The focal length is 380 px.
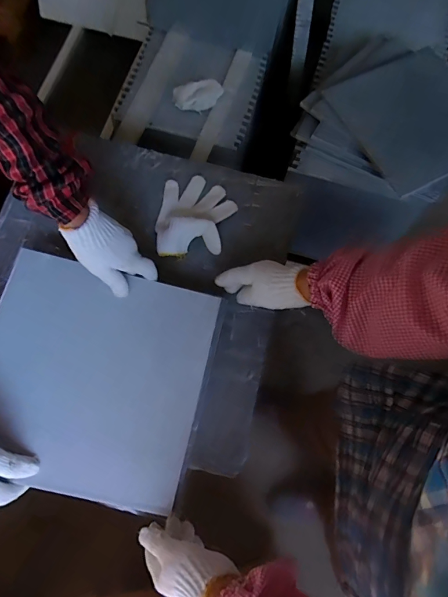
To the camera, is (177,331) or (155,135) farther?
(155,135)

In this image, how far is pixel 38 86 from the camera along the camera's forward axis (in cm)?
167.3

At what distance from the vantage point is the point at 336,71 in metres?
1.019

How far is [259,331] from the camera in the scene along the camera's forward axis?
624 mm

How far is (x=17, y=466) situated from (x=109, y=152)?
22.27 inches

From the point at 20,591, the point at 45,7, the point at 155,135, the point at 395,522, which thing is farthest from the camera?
the point at 45,7

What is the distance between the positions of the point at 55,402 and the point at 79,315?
0.123 metres

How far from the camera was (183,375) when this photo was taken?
1.866ft

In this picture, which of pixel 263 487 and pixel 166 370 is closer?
pixel 166 370

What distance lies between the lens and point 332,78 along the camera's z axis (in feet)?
3.326

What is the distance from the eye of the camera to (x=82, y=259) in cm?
50.8

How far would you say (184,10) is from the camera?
99.2 cm

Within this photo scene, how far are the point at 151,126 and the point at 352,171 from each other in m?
0.490

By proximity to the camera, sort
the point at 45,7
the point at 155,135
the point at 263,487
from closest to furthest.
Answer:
1. the point at 155,135
2. the point at 263,487
3. the point at 45,7

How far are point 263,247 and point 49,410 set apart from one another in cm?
41.6

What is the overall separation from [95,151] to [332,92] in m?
0.550

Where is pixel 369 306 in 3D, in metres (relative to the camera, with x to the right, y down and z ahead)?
(0.161, 0.009, 0.428)

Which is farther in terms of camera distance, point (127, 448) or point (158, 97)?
point (158, 97)

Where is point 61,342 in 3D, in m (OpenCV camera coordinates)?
(-0.230, 0.063, 0.540)

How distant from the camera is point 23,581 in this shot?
1247mm

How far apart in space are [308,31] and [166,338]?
0.875 meters

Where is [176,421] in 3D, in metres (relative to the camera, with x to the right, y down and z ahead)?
(-0.070, 0.178, 0.554)

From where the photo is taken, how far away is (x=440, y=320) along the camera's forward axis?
1.199ft
